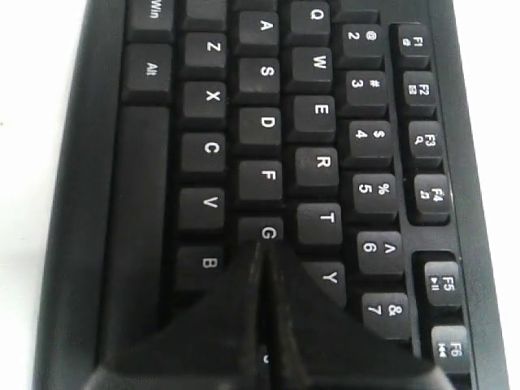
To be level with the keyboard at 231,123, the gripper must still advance 3.7 centimetres.
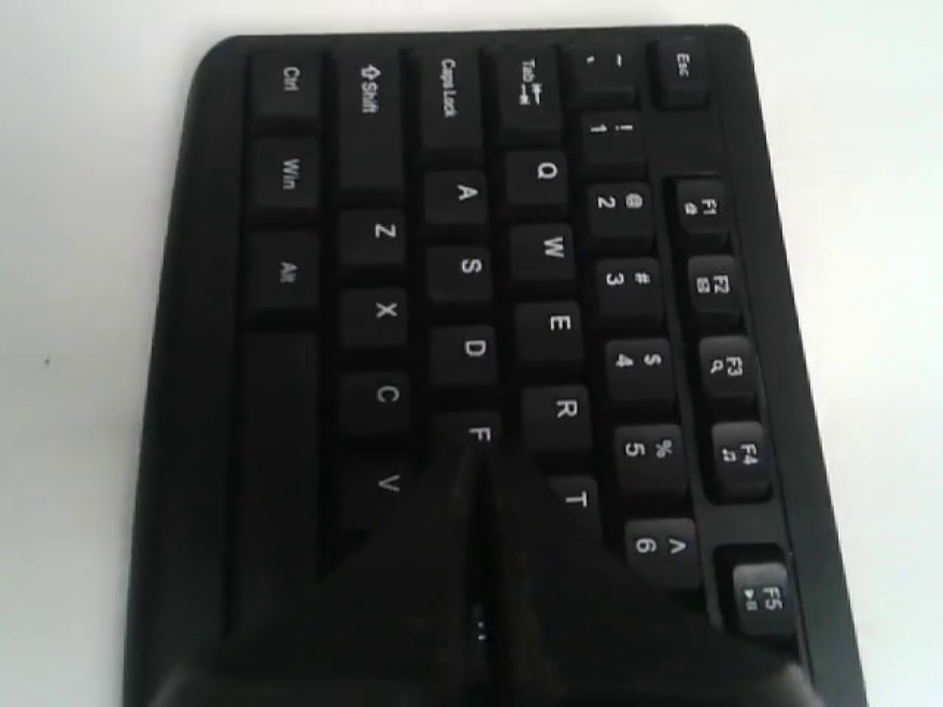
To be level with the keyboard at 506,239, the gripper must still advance 6.1 centimetres.
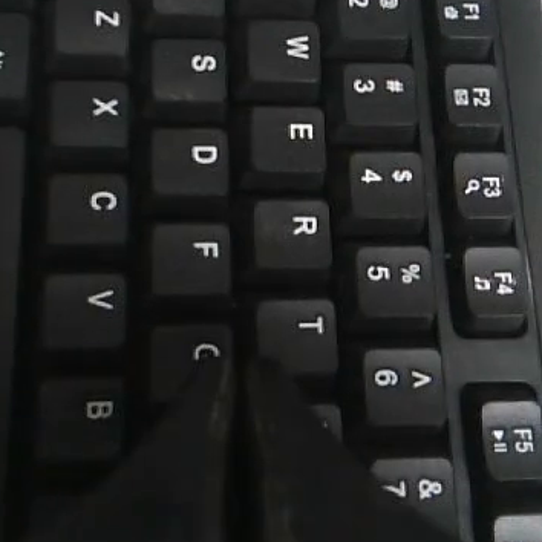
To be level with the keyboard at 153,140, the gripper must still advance 4.2 centimetres.
